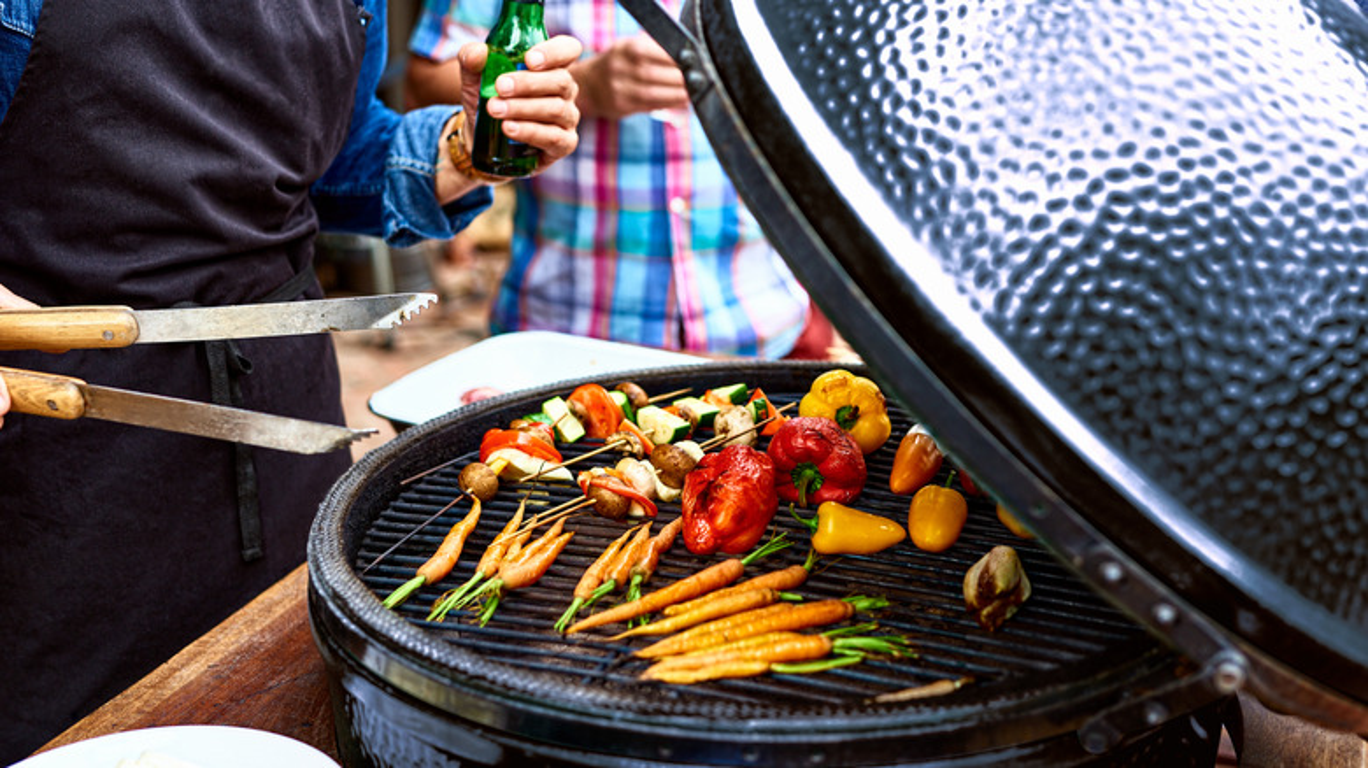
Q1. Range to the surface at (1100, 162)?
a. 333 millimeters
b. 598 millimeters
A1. b. 598 millimeters

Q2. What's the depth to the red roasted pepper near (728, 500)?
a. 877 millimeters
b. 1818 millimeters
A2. a. 877 millimeters

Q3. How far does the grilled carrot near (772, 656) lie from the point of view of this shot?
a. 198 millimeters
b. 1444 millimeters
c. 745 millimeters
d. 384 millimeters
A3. c. 745 millimeters

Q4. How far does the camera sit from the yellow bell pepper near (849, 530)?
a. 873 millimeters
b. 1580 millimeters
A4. a. 873 millimeters

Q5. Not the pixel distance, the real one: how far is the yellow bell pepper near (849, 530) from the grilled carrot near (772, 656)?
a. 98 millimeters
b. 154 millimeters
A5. b. 154 millimeters

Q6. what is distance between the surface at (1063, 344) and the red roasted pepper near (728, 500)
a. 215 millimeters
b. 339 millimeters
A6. b. 339 millimeters

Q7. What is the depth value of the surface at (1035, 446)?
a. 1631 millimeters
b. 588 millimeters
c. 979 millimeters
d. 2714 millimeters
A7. b. 588 millimeters

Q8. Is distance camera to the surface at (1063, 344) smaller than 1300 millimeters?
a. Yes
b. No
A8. a. Yes

